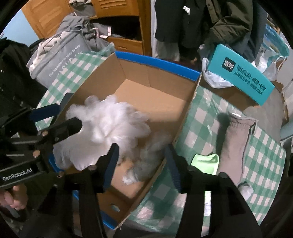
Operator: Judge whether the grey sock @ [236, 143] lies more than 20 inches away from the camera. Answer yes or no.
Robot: no
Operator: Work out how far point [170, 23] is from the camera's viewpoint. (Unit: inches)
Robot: about 13.8 inches
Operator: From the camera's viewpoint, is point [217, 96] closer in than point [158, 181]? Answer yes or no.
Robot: no
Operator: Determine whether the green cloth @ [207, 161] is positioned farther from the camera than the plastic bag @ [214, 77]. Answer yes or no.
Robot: no
